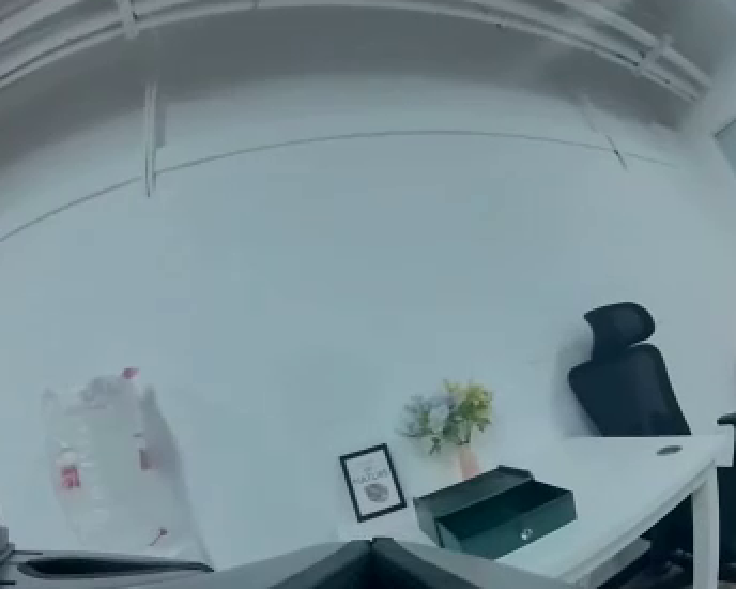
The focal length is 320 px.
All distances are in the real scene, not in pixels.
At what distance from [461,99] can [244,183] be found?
1.180 metres

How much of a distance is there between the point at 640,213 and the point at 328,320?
1.890 meters

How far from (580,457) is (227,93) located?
1984mm

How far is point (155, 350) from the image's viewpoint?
0.914 m

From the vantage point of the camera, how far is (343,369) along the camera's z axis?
0.980 meters

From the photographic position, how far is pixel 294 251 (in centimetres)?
111.5

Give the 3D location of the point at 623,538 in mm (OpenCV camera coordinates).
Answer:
(433, 371, 346)

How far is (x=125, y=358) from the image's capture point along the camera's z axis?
34.95 inches

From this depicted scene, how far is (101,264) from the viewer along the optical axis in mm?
1000

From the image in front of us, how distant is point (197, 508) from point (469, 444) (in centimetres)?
84.6

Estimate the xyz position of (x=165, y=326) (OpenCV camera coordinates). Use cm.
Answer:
(-65.0, 7.6, 94.9)

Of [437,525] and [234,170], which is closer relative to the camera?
[437,525]

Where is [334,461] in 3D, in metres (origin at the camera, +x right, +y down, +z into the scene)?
(-0.101, 0.487, 0.861)

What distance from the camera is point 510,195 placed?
55.03 inches

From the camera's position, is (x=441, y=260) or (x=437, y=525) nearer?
(x=437, y=525)

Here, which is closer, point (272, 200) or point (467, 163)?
point (272, 200)

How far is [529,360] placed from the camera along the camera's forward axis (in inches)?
43.24

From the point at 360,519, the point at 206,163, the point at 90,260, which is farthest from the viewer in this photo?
the point at 206,163

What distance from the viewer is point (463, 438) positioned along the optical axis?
872 mm

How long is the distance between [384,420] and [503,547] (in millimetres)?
568

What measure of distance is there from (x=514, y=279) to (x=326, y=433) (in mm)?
909

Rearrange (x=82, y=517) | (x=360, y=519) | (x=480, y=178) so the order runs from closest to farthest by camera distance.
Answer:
(x=82, y=517)
(x=360, y=519)
(x=480, y=178)

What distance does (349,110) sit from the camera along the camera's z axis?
4.732 feet
